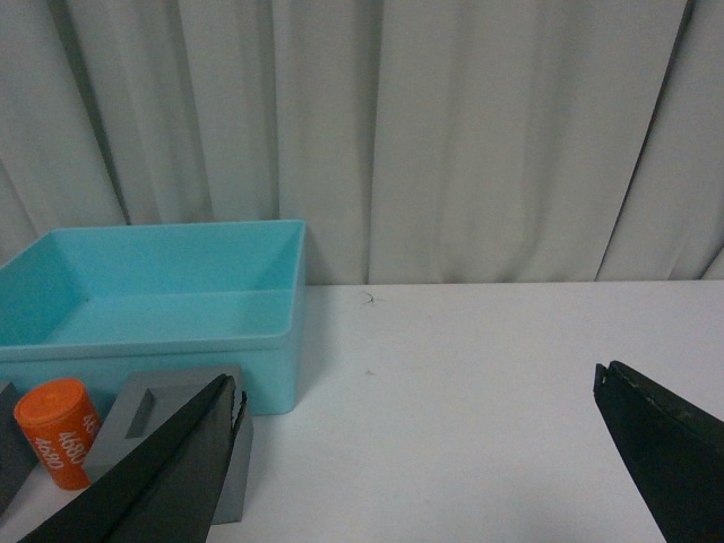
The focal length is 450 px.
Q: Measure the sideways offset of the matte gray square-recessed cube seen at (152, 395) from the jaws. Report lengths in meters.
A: left: 0.175 m
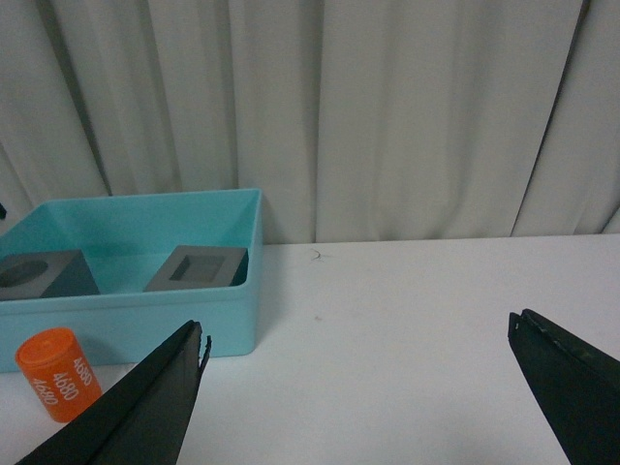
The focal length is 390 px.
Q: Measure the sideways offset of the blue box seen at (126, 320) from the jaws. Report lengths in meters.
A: left: 0.193 m
